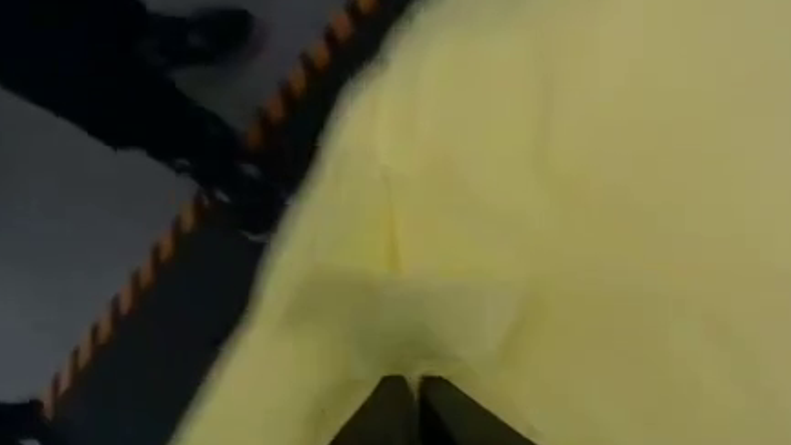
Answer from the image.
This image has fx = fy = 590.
how much do we translate the arm in the plane normal to the approach direction to target the yellow cloth @ (x=609, y=228)
Options: 5 centimeters left / 2 centimeters down | 5 centimeters right / 2 centimeters up | 5 centimeters right / 2 centimeters down | 5 centimeters left / 2 centimeters up
5 centimeters right / 2 centimeters up
How far off is the yellow cloth @ (x=609, y=228) from whoever took this picture?
Options: 7 centimeters | 13 centimeters
13 centimeters
